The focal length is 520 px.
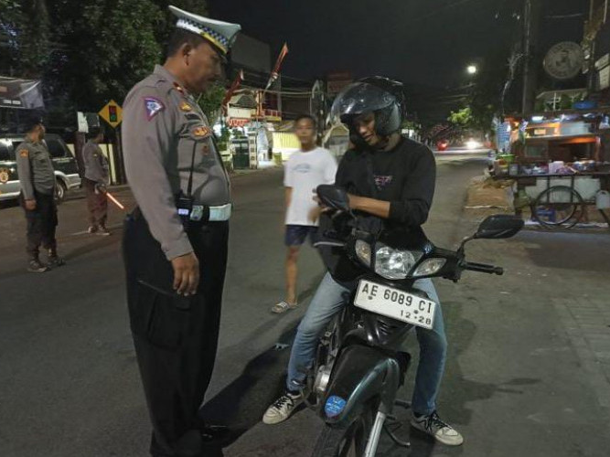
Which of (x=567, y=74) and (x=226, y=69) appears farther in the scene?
(x=567, y=74)

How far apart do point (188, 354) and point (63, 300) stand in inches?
147

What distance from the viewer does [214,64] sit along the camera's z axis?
2331 millimetres

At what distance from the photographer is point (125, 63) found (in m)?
18.2

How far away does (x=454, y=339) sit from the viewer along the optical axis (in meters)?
4.32

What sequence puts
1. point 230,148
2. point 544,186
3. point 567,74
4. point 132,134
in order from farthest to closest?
point 230,148 > point 567,74 > point 544,186 > point 132,134

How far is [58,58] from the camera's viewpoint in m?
18.2

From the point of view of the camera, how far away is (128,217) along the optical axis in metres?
2.27

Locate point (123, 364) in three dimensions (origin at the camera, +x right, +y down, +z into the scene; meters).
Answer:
(-1.37, 1.02, 3.93)

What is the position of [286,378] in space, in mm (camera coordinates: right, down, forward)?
(-115, 946, 3274)

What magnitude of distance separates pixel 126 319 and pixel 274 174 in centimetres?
2077

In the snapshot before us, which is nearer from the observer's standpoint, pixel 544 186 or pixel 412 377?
pixel 412 377

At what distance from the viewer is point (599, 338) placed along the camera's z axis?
424cm

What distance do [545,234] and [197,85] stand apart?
7541 mm

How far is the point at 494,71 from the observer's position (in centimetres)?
2835

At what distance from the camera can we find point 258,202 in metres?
13.6

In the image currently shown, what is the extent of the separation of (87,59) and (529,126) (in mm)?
13738

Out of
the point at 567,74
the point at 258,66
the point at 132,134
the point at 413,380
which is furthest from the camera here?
the point at 258,66

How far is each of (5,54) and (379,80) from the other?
17.1 m

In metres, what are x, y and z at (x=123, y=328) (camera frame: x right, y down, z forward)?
(-1.62, 0.89, 4.63)

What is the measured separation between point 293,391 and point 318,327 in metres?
0.56

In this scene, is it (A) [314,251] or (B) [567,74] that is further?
(B) [567,74]

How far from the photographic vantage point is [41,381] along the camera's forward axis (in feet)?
12.0
